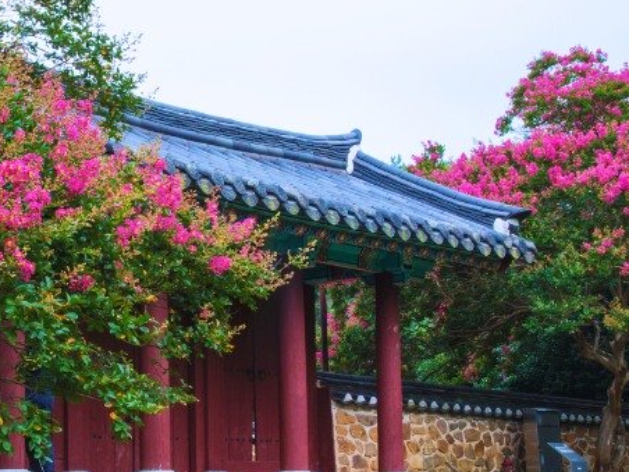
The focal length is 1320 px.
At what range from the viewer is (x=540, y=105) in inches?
732

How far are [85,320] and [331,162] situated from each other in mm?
8695

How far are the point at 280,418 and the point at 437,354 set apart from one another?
21.9 feet

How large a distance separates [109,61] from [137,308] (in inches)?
95.6

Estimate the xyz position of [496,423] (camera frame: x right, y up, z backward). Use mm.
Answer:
(2389, -2532, -18410)

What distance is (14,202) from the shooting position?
6.62m

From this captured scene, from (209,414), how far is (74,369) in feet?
21.8

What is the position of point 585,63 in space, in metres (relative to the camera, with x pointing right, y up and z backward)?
(3.56, 2.31, -18.71)

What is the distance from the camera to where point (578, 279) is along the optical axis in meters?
17.0

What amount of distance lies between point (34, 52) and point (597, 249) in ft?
28.6

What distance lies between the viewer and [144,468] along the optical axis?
11.5 m

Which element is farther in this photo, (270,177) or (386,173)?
(386,173)

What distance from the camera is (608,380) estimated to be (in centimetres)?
2060

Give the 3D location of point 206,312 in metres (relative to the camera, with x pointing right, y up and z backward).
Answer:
(-0.71, -0.50, -8.67)

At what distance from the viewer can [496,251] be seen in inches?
564

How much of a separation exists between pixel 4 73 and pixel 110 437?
245 inches

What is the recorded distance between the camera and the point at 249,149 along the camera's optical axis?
50.2 ft

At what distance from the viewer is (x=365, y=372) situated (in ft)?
68.4

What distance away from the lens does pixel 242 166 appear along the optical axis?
1378 centimetres
